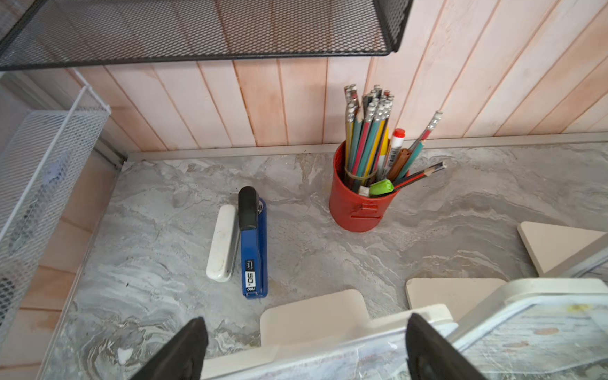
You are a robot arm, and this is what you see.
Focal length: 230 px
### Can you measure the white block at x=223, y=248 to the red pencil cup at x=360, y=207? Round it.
I'd say 8 inches.

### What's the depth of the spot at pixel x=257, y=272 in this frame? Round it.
12 inches.

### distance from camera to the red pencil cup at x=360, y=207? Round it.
It's roughly 12 inches from the lens.

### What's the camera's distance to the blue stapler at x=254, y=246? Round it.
Looks like 13 inches.

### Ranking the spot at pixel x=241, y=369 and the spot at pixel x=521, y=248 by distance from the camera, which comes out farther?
Probably the spot at pixel x=521, y=248.

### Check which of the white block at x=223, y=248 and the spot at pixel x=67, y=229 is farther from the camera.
The spot at pixel x=67, y=229, I'd say.

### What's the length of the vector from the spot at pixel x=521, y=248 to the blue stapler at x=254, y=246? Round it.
I get 16 inches.

